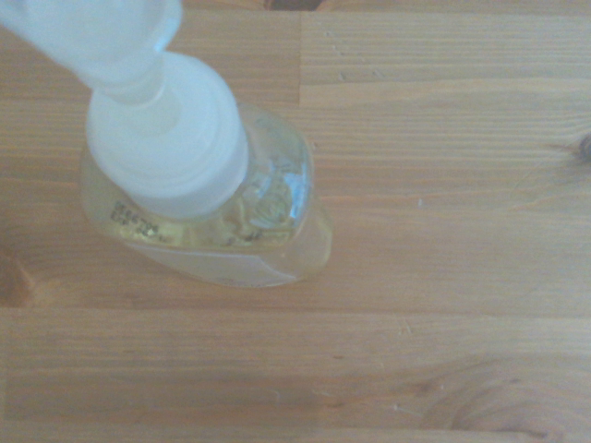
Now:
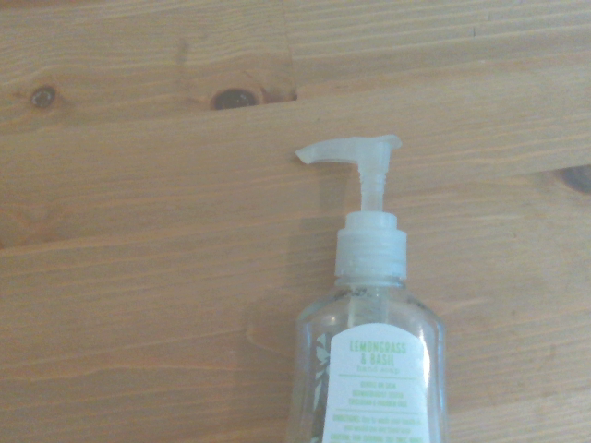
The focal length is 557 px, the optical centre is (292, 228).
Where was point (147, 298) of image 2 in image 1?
out of view
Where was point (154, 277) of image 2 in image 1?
out of view
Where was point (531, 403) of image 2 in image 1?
[447, 16]
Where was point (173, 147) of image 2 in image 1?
out of view
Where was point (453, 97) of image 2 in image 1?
out of view
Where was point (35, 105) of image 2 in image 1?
out of view
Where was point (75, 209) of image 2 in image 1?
out of view
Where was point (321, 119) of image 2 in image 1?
out of view
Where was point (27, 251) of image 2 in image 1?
out of view
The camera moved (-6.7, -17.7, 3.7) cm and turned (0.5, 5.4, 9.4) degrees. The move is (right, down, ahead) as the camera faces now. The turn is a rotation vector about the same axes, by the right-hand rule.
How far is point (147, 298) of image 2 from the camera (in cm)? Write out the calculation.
In image 1: out of view, so can't triangulate
Estimated depth ≈ 22.9 cm
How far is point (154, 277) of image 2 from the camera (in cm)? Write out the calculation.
In image 1: out of view, so can't triangulate
Estimated depth ≈ 23.1 cm
